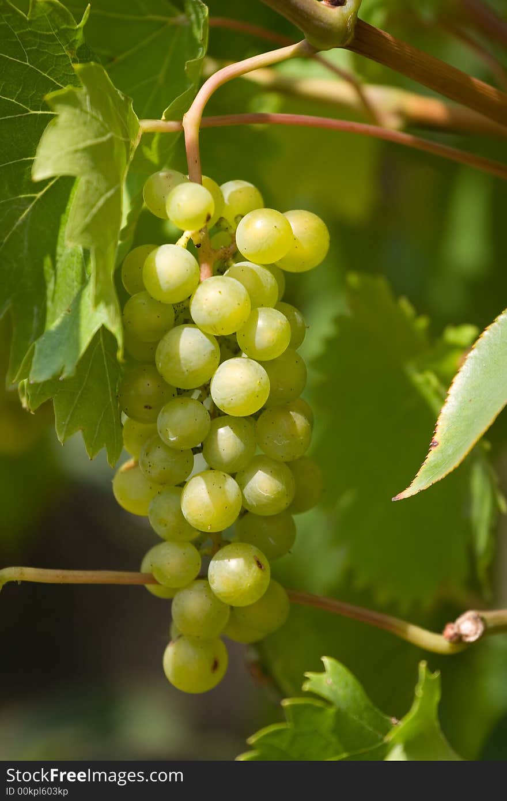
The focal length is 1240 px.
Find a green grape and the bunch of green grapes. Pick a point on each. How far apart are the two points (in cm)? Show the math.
Green grape: pixel (188, 356), depth ≈ 33.0 cm
Bunch of green grapes: pixel (217, 415), depth ≈ 35.0 cm
Difference in the image plane ≈ 1.7 cm
Depth difference = 35.0 − 33.0 = 2.0 cm
Total distance = √(difference in the image plane² + depth difference²) = √(1.7² + 2.0²) = 2.6 cm
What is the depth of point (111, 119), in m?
0.323
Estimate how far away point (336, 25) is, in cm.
32.7
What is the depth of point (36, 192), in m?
0.353
